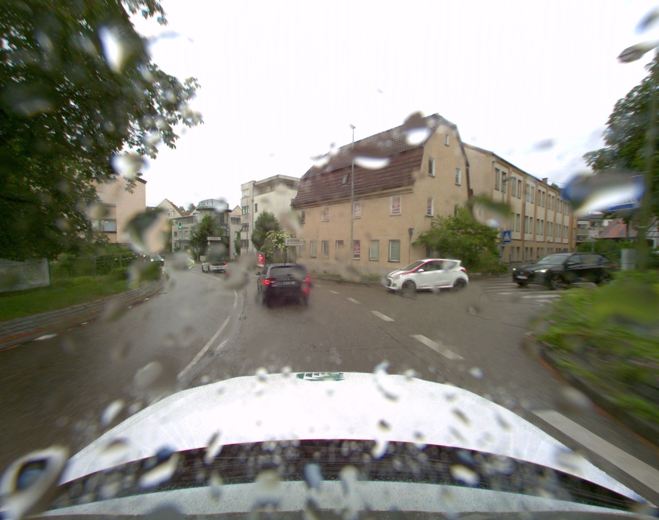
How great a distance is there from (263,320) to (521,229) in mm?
35760

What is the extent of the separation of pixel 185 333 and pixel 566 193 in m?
58.3

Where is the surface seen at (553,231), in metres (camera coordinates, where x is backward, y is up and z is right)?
(-44.10, 4.07, 32.34)

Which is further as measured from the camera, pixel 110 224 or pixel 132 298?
pixel 110 224

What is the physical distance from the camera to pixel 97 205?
480 inches

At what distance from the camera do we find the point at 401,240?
20.1 meters

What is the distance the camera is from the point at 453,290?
44.5 ft

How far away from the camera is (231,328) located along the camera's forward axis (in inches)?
274

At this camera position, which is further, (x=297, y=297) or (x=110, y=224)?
(x=110, y=224)

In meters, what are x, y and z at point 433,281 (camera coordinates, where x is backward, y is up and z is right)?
(-13.43, -0.97, 4.67)

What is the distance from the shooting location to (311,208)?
2718 cm

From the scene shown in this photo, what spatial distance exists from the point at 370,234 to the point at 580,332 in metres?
17.7

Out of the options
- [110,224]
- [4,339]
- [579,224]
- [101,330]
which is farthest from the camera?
[579,224]

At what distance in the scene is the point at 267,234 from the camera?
126 ft

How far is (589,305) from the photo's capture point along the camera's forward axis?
526 centimetres

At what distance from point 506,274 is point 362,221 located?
10.3 metres

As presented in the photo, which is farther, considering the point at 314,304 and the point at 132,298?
the point at 132,298

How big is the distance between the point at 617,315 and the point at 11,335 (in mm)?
10858

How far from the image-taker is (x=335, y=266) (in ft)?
81.5

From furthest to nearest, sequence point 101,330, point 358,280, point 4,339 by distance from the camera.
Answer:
point 358,280, point 101,330, point 4,339

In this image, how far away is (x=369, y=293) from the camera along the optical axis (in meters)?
13.0

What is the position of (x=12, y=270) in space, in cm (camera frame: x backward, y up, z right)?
(-1493, -56, -1703)

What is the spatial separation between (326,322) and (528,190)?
3854 centimetres
